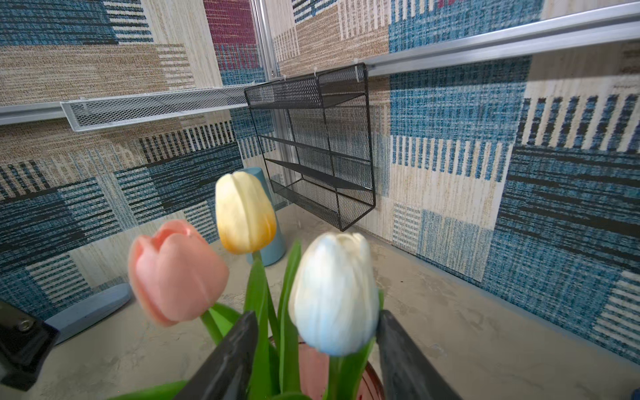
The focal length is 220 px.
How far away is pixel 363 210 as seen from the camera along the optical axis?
0.575 meters

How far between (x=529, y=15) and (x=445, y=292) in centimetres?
40.7

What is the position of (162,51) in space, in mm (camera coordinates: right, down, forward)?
(-384, -340, 560)

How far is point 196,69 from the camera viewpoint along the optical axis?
61.5 cm

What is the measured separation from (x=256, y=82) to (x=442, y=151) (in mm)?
591

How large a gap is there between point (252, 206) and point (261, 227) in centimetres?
1.2

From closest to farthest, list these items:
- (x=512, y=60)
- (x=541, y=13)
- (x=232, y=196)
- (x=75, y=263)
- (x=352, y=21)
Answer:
(x=232, y=196) → (x=541, y=13) → (x=512, y=60) → (x=352, y=21) → (x=75, y=263)

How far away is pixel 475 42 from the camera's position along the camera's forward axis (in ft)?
0.956

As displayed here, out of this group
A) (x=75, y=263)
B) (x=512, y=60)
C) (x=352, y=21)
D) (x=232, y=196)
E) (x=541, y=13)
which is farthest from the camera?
(x=75, y=263)

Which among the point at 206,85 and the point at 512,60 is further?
the point at 206,85

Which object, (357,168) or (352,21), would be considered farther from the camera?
(357,168)

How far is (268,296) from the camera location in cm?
13.9

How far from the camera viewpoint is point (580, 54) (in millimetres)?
264

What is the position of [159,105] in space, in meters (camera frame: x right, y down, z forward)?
(-0.384, -0.211, 0.551)

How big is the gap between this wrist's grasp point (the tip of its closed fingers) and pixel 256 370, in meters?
0.036

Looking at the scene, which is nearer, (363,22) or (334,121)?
(363,22)

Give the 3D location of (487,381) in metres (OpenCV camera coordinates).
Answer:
(0.226, 0.228, 0.297)

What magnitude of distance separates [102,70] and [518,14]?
0.770 metres

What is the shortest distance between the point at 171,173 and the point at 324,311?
0.699 m

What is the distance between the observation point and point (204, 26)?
603 millimetres

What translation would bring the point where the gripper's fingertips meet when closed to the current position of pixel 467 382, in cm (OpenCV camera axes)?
(20.2, 18.1, 20.5)

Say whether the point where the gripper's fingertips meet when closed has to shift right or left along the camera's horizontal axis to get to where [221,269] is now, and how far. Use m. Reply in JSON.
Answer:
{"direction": "left", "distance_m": 0.043}

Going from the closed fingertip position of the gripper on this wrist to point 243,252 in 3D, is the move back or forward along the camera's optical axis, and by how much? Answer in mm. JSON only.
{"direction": "forward", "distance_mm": 30}

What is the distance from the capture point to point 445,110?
396mm

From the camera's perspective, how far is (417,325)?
375mm

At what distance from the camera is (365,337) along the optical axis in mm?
80

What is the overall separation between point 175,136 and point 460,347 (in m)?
0.762
